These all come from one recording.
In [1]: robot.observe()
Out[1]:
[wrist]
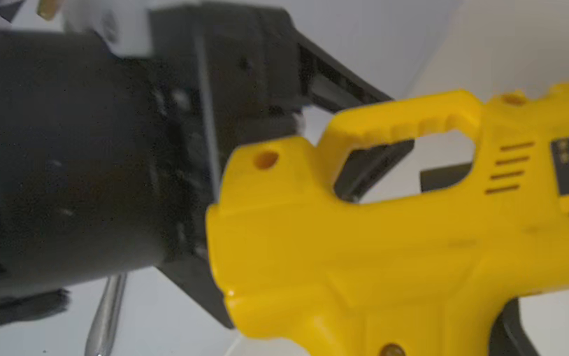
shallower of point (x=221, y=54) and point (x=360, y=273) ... Point (x=360, y=273).
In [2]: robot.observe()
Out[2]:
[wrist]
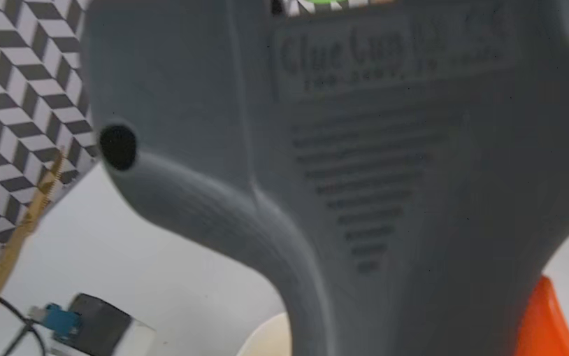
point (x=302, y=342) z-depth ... 2.4 inches.
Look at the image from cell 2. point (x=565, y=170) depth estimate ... 2.3 inches.
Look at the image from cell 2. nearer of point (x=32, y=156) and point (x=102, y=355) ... Point (x=102, y=355).
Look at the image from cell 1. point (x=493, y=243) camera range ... 3.1 inches.
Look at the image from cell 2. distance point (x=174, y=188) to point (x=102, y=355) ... 10.6 inches.
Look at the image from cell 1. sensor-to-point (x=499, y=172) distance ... 3.3 inches.
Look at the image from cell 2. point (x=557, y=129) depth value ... 2.2 inches.
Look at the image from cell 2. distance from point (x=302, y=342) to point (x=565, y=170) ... 1.6 inches.
